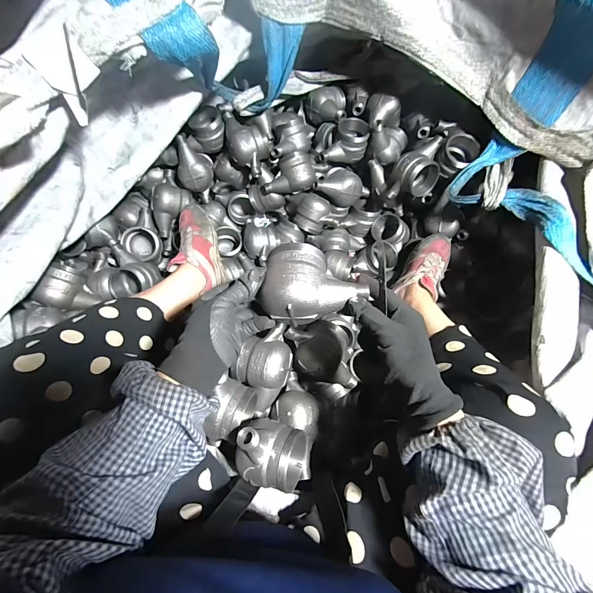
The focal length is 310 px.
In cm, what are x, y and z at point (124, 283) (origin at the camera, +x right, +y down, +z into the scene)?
(-37.7, -2.8, 68.6)

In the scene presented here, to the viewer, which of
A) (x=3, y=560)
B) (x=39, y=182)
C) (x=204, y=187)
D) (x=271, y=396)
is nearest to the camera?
(x=3, y=560)

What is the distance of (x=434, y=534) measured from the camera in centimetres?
28.9

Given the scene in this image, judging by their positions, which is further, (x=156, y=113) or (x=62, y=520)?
(x=156, y=113)

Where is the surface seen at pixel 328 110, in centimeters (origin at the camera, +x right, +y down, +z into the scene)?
(7.8, -46.2, 77.3)

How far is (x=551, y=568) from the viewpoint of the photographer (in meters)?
0.245

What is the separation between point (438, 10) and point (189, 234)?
643 millimetres

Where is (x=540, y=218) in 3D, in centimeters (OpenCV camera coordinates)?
(41.4, -13.3, 53.0)

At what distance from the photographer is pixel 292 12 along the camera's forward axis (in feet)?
1.976

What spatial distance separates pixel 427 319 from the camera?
22.16 inches

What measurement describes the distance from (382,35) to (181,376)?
2.343 ft

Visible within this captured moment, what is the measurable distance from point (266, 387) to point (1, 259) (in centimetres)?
46.6

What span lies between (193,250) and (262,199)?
250 mm

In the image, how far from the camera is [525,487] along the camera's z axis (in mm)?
299

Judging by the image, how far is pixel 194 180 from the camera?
2.461 ft

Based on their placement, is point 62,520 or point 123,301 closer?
point 62,520

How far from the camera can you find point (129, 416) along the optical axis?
0.280 m

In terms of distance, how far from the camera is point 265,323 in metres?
0.382

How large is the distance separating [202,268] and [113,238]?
26.9 centimetres

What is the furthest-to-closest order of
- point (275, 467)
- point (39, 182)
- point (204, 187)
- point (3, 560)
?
point (204, 187) > point (39, 182) > point (275, 467) > point (3, 560)

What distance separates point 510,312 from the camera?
0.694m

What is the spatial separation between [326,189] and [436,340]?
1.449ft

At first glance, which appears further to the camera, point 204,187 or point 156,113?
point 204,187
